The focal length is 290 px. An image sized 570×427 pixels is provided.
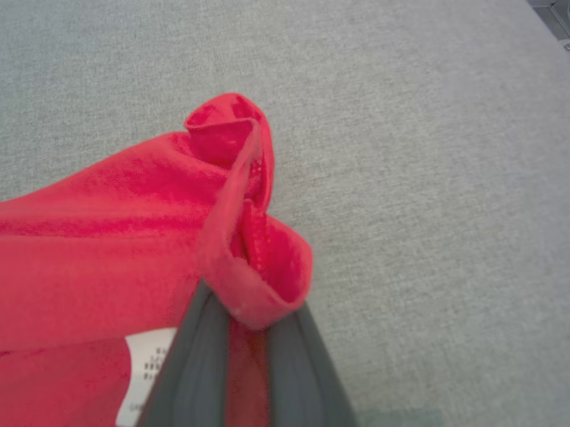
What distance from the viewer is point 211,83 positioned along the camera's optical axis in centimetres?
15.6

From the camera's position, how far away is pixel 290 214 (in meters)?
0.136

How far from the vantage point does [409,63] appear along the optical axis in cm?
17.5

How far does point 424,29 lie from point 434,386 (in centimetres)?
19.7

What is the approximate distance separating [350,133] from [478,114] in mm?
75

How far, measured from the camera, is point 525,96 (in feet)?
0.581

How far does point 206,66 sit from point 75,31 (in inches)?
3.70

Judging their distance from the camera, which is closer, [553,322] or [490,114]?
[553,322]

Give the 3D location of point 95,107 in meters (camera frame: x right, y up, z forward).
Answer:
(-0.102, 0.058, 0.144)

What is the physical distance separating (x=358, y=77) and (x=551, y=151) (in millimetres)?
110

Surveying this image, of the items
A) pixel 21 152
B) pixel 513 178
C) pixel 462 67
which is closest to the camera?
pixel 21 152

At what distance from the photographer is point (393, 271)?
0.134 m

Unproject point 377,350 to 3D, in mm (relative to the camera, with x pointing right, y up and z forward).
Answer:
(38, -56, 124)

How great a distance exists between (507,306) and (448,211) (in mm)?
48

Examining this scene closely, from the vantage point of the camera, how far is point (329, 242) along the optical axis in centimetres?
13.4

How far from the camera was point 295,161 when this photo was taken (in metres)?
0.145

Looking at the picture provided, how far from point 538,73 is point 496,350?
0.167 m

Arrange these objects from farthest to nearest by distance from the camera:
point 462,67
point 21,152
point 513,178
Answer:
1. point 462,67
2. point 513,178
3. point 21,152

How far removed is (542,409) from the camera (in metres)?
0.125

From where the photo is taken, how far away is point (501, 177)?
0.156 meters

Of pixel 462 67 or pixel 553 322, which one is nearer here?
pixel 553 322

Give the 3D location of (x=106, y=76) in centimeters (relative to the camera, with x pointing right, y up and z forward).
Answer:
(-10.1, 7.8, 15.2)

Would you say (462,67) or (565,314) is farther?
(462,67)
